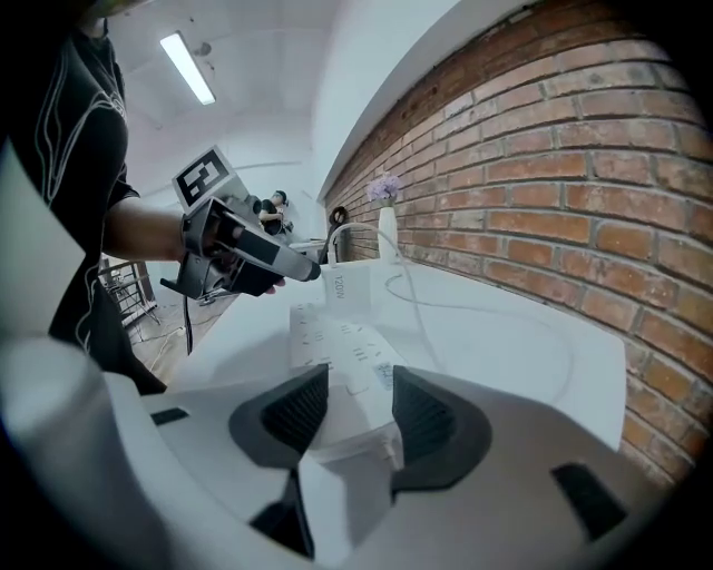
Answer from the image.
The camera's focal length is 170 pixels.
Can you see the strip? Write 1 for yes and 0 for no. 1
